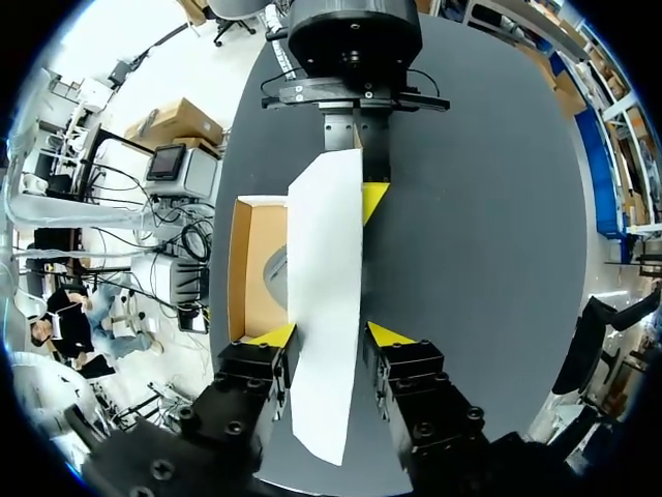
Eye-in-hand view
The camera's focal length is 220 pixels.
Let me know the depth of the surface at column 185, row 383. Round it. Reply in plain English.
Maybe 1.16 m.
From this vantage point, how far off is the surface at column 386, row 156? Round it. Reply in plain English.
0.14 m, roughly.
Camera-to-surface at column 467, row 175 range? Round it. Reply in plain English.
0.25 m.
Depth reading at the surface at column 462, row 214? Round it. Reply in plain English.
Its depth is about 0.25 m.
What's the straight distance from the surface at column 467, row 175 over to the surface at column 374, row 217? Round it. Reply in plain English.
Looks like 0.15 m.
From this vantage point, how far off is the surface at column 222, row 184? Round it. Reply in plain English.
About 0.29 m.
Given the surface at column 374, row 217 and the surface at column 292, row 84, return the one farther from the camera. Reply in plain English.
The surface at column 374, row 217 sits farther back.
